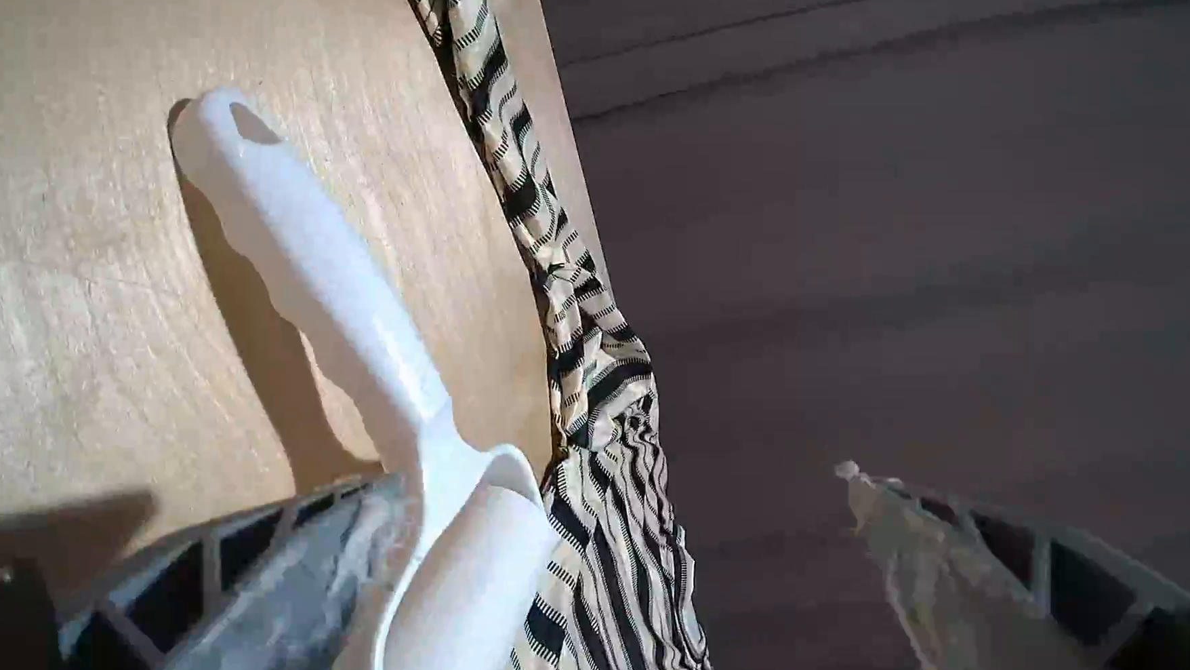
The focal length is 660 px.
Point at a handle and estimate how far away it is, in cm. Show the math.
Location: (320, 274)
Edge pixels: (197, 99), (428, 430)
Size in the image = sqrt((428 - 197)^2 + (430 - 99)^2) = 404 px
Physical size ≈ 10.1 cm
Depth = focal length * physical size / size in the image = 660 * 10.1 / 404 = 16.5 cm
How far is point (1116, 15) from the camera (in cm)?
93.9
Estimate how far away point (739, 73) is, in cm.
103.8
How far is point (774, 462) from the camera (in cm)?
126.2
